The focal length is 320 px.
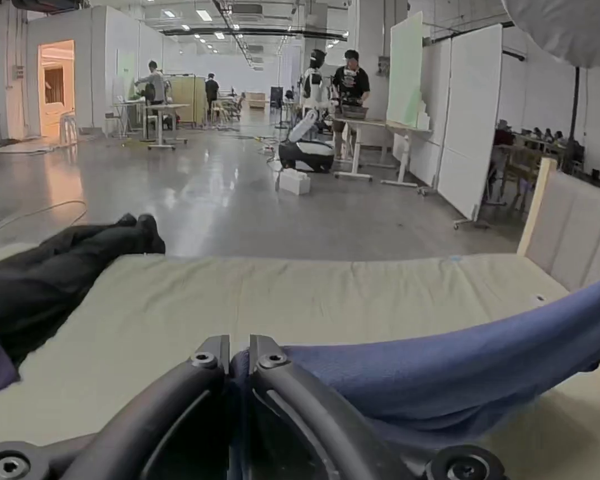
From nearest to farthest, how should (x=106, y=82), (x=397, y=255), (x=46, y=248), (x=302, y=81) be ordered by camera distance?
(x=46, y=248), (x=397, y=255), (x=302, y=81), (x=106, y=82)

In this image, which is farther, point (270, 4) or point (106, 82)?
point (270, 4)

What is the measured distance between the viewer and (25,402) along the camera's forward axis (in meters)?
0.371

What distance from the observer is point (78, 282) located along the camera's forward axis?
680mm

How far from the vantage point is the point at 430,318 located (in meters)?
0.773

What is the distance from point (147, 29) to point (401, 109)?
6.024 meters

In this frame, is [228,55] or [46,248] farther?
[228,55]

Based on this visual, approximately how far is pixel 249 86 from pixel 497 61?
5.600 m

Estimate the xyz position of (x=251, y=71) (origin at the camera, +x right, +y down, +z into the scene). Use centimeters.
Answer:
(-97.4, -375.2, 636.2)

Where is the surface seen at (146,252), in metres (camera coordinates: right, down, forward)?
(-0.581, 0.058, 1.123)

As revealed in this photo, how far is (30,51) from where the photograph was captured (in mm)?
4304

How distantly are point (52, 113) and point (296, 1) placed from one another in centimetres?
624.0

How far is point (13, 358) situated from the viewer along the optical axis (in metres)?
0.423

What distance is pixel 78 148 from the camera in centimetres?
443.7

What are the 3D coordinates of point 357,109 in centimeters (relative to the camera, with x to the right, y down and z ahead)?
(77.1, -162.4, 381.3)

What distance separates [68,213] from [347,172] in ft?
10.468

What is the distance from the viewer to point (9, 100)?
4.251 metres

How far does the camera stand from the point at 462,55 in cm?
263.7

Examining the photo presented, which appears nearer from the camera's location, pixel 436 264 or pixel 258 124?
pixel 436 264

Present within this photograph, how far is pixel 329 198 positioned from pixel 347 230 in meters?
0.778

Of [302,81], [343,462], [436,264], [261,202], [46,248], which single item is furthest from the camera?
[302,81]

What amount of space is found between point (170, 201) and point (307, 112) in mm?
2142

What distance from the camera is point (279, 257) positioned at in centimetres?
201.3
